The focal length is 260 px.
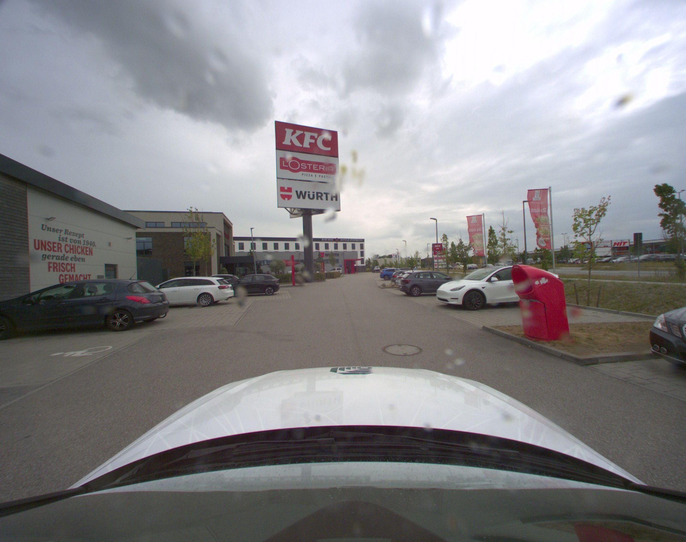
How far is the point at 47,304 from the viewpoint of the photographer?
6.93 m

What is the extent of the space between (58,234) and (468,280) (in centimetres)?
1890

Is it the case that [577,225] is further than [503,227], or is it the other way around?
[503,227]

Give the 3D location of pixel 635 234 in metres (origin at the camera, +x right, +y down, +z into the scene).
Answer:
(20.62, -2.52, 18.43)

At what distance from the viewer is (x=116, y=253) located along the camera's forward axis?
1680 cm

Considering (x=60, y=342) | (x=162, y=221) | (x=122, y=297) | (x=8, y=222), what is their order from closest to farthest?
1. (x=60, y=342)
2. (x=122, y=297)
3. (x=8, y=222)
4. (x=162, y=221)

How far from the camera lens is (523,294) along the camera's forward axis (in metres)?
5.16

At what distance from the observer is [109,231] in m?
16.2

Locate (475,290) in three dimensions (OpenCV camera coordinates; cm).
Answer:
(475, 79, 953)

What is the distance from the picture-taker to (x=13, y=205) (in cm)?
1017

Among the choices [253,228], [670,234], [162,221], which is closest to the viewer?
[670,234]

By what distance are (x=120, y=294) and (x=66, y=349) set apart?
2.28m

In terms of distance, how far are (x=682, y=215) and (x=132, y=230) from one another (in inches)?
1458

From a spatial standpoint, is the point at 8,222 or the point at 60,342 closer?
the point at 60,342

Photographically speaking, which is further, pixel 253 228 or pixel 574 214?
pixel 253 228

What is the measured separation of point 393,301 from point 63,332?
11.6 meters

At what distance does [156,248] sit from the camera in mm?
28968

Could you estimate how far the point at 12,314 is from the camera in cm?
669

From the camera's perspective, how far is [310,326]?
7359 millimetres

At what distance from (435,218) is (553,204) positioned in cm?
829

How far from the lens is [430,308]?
398 inches

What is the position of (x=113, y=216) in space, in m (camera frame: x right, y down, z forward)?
(-14.76, -3.31, 16.15)

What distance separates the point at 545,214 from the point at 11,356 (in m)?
23.4
